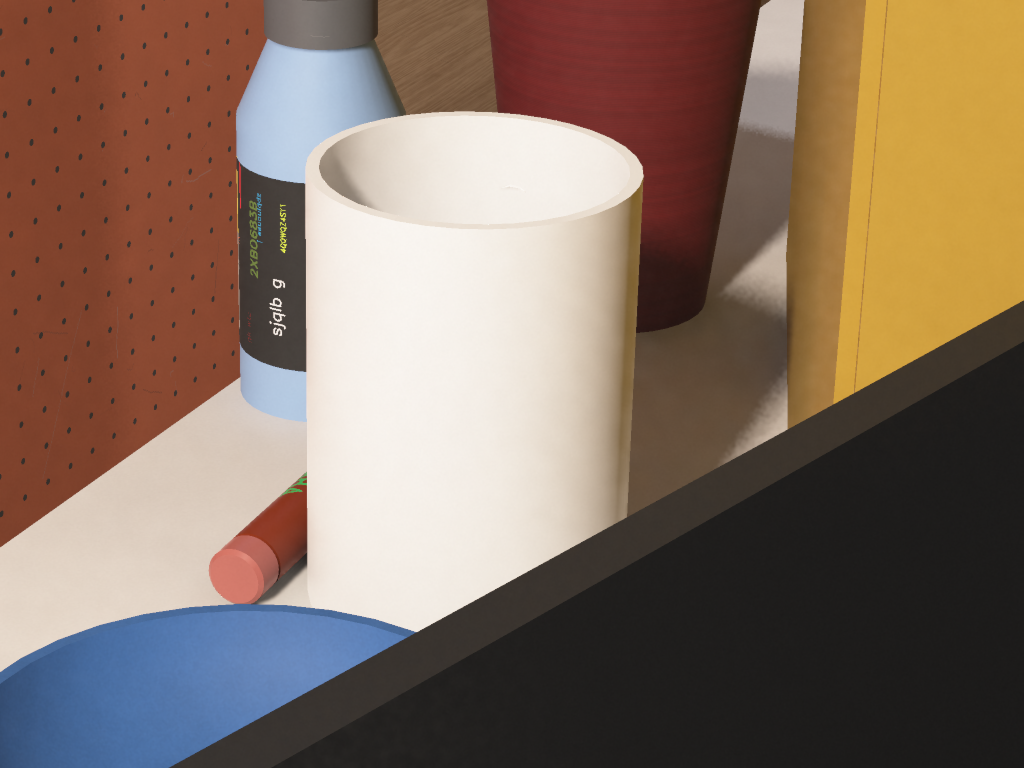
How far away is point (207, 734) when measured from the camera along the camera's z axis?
0.598m

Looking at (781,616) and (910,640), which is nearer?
(781,616)

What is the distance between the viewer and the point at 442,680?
1.015ft

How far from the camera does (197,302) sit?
4.151 feet

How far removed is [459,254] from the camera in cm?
60.0

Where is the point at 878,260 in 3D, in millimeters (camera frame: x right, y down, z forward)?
(65, -22, 494)

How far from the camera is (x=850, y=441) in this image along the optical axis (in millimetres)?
365

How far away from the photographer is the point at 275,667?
0.604 metres

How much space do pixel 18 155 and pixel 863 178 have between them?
0.672 metres

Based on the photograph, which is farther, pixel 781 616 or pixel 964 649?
pixel 964 649

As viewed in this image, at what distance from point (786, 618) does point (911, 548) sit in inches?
1.19

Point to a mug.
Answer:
[464,355]

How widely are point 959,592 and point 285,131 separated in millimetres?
359

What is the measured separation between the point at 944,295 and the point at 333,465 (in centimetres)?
18.8

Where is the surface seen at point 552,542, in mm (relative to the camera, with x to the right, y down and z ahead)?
(9, 36, 635)

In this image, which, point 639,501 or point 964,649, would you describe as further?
point 639,501

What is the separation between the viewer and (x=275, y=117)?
728mm

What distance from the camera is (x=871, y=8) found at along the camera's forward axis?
47.9 centimetres
